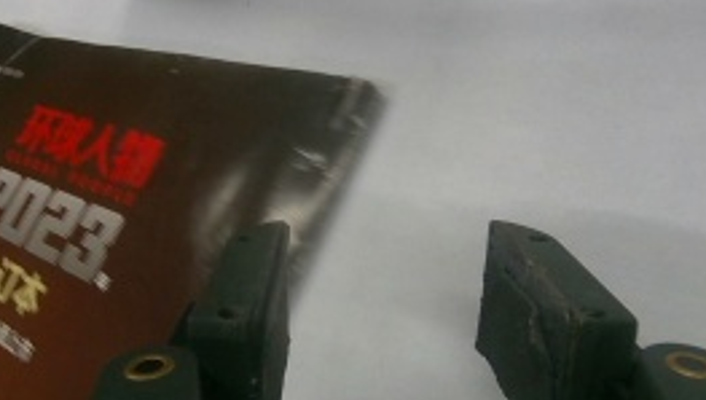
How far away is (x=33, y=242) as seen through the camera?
193mm

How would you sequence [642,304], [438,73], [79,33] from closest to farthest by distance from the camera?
[642,304] → [438,73] → [79,33]

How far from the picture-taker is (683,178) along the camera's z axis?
12.0 cm

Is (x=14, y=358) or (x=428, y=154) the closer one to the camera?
(x=428, y=154)

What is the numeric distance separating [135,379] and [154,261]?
108 mm

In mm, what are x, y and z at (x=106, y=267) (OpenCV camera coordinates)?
(-75, 21, 175)

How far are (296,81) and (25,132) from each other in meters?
0.120

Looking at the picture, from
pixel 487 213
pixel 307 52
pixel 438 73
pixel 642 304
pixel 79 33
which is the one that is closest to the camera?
pixel 642 304

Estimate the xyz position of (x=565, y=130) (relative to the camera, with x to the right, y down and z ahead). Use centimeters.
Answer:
(4.8, -1.6, 13.5)

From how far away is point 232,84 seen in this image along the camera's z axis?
18.5cm

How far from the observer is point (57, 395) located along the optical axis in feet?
0.528

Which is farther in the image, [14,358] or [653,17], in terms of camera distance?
[14,358]

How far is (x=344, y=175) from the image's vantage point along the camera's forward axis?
0.503 ft

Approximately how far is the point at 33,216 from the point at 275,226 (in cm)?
13.8

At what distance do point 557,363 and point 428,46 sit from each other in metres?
0.108

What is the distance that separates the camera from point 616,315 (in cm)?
6.8

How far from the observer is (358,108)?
161mm

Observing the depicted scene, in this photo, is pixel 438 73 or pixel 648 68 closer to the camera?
pixel 648 68

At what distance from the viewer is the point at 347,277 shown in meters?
0.141

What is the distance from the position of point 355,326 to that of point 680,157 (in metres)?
0.078

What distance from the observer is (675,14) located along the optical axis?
0.136m

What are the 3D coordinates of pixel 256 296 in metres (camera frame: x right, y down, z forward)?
(-0.013, 0.013, 0.076)

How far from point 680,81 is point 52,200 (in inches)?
7.47
